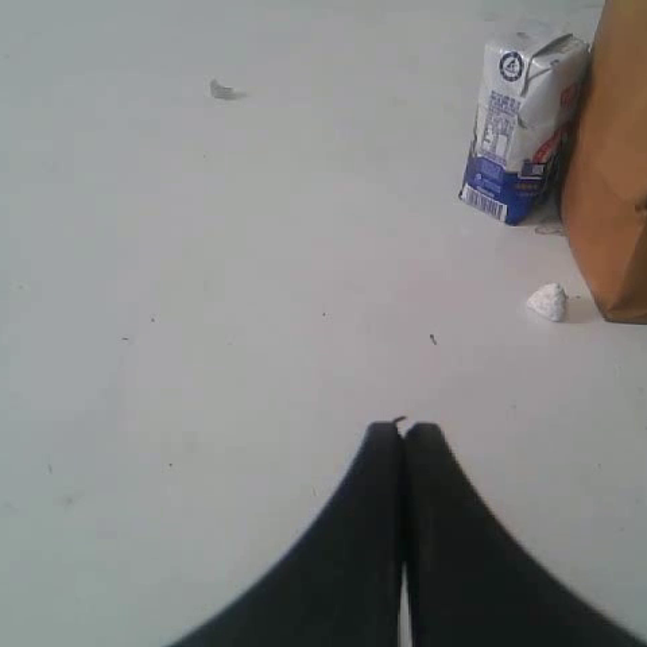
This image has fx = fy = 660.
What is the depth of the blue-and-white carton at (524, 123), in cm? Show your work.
Real span ≈ 5.2 cm
Edges: (476, 113), (568, 133)
Apparent span = √((568 − 476)² + (133 − 113)²) = 94 px
Depth = focal length × real span ÷ apparent span = 660 × 5.2 ÷ 94 = 36.5 cm
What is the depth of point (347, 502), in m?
0.088
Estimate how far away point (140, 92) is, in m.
0.483
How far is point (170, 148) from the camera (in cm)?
43.2
